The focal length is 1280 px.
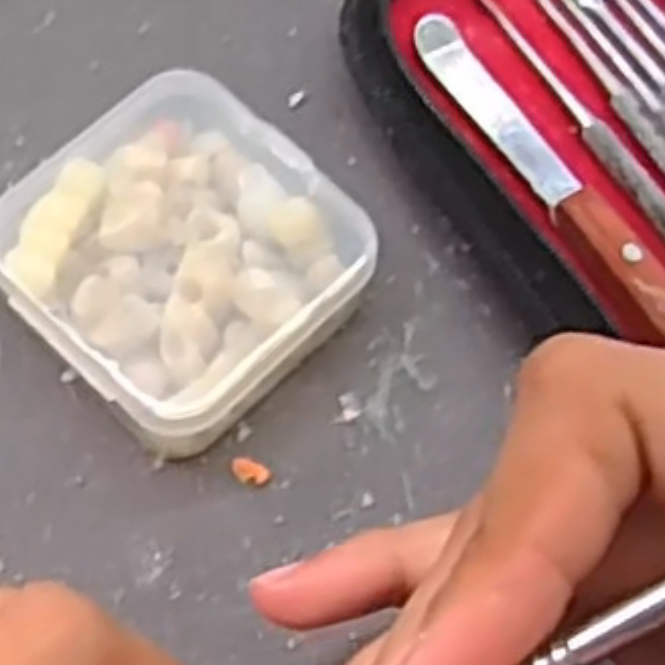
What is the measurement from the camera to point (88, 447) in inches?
8.93

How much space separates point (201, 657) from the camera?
0.704ft

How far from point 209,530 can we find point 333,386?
3.5 cm

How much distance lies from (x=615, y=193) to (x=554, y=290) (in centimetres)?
2.5

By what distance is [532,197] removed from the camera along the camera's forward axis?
0.239 m

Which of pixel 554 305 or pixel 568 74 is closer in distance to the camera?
pixel 554 305

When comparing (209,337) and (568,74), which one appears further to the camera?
(568,74)

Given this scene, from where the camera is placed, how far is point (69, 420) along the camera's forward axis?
0.748 ft

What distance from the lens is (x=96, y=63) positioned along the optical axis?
0.260 meters

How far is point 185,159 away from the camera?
239 mm

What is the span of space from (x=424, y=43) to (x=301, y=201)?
4.2cm

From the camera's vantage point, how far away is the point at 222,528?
224 millimetres

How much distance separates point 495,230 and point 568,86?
0.126 ft

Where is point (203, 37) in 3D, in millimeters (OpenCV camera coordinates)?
(-27, -61, 264)

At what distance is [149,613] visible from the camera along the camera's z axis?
21.6 centimetres

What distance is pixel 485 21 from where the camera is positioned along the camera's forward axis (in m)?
0.258

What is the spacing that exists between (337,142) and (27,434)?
0.083m

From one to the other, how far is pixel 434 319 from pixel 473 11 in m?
0.065

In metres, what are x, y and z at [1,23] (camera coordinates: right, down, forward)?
(-0.069, -0.064, 0.262)

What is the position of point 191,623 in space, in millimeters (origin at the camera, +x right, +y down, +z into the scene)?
(-24, 49, 216)
